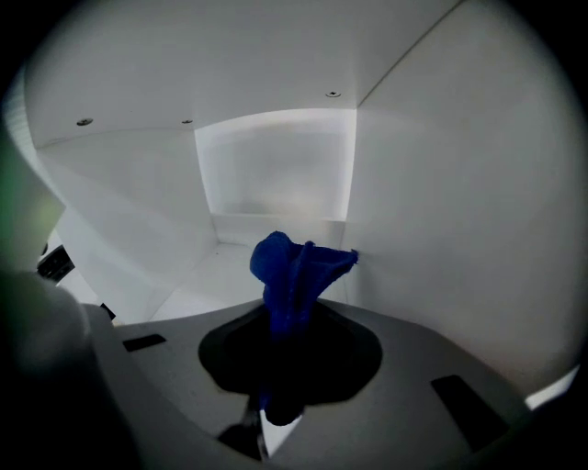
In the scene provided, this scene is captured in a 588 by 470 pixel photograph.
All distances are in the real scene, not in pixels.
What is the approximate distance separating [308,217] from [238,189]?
0.475ft

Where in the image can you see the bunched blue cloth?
(297,271)

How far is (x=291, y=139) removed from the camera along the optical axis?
0.201 meters

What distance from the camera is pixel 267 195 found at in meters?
0.248

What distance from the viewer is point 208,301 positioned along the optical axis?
16.4 centimetres

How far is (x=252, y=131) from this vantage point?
201 mm

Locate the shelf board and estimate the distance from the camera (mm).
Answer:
(198, 274), 203 mm

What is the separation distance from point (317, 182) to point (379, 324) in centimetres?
21.3

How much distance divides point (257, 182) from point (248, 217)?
0.218 ft

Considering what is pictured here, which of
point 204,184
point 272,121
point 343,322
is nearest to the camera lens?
point 343,322

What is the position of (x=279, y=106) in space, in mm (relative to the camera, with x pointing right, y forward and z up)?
(-20, 141, 161)

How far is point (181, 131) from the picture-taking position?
15.0cm

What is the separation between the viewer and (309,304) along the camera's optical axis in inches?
3.44

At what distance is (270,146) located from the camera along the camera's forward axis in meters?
0.210

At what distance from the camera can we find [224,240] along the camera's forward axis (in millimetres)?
278

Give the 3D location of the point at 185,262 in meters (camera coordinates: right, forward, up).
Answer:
(-0.187, 0.196, -0.051)

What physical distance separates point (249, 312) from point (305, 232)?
0.588 feet

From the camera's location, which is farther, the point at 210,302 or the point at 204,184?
the point at 204,184

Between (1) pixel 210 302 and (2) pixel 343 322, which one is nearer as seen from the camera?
(2) pixel 343 322
